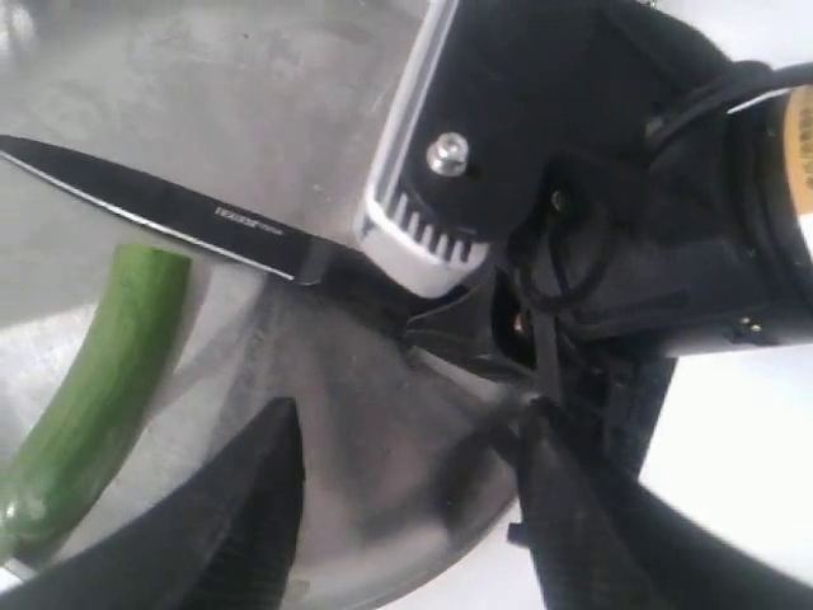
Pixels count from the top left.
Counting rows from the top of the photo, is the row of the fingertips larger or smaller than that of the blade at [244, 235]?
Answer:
larger
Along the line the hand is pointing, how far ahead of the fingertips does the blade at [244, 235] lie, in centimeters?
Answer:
12.2
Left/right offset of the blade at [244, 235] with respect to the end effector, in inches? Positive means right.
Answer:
-2.4
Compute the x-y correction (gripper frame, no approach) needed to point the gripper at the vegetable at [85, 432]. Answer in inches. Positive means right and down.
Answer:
-3.8, 1.5
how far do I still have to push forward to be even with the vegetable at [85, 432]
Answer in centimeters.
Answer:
6.0
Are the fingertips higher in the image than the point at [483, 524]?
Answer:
yes
